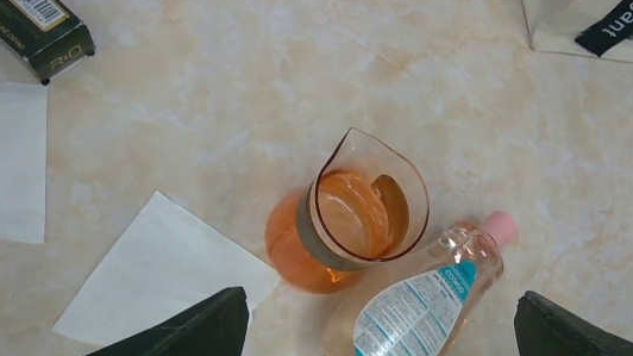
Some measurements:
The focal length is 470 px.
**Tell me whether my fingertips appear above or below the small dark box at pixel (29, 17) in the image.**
In the image, the fingertips are below the small dark box at pixel (29, 17).

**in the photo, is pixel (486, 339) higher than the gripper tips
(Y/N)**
N.

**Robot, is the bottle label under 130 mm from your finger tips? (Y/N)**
N

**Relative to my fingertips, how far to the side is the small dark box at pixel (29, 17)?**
The side offset from the fingertips to the small dark box works out to 229 mm to the left.

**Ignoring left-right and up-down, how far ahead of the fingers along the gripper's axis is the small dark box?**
The fingertips would come level with the small dark box after a forward move of 223 mm.

